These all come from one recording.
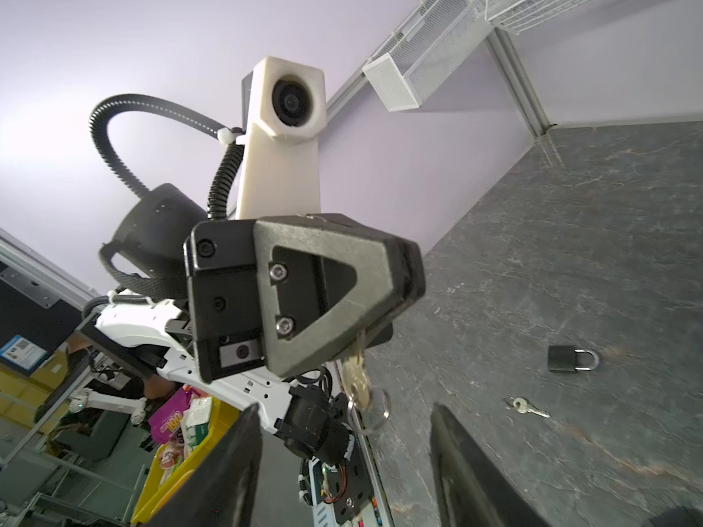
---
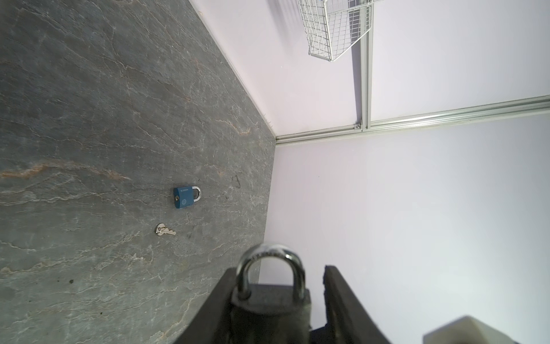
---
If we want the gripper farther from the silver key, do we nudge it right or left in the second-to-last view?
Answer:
Left.
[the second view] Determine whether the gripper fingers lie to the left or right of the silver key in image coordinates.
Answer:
Right.
